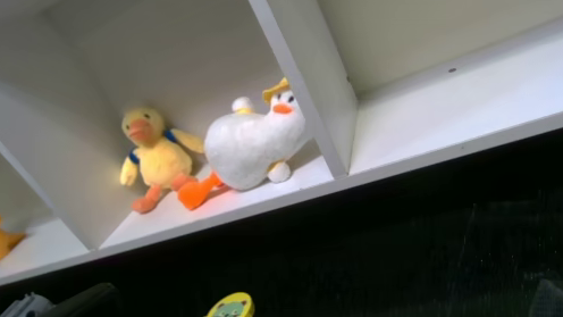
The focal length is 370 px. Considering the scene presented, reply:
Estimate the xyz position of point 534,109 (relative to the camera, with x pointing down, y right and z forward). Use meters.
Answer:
(-0.036, 0.188, 0.269)

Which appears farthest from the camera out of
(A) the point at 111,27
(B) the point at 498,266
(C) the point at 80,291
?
(C) the point at 80,291

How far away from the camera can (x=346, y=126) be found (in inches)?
14.30

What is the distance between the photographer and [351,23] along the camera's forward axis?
0.442 m

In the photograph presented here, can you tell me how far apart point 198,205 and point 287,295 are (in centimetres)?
13.5

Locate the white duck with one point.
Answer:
(250, 142)

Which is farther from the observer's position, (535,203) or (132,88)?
(132,88)

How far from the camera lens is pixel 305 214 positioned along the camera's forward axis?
17.99 inches

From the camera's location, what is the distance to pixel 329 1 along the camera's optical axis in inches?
17.09

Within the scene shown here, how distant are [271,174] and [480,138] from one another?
0.605 feet

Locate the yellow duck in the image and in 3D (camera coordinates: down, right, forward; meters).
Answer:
(154, 155), at (-0.004, -0.158, 0.476)

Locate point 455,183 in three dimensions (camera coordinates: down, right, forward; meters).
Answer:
(0.026, 0.181, 0.375)

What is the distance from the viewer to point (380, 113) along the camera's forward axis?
397 millimetres

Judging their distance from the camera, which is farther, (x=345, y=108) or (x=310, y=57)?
(x=345, y=108)

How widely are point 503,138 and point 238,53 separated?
30.8 cm

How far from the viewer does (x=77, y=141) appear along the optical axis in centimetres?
46.7

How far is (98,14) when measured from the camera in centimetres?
47.0

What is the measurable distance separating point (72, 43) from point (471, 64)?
48.7 cm

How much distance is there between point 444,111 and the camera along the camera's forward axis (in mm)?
332

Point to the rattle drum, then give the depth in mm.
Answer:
[223, 315], 355 mm
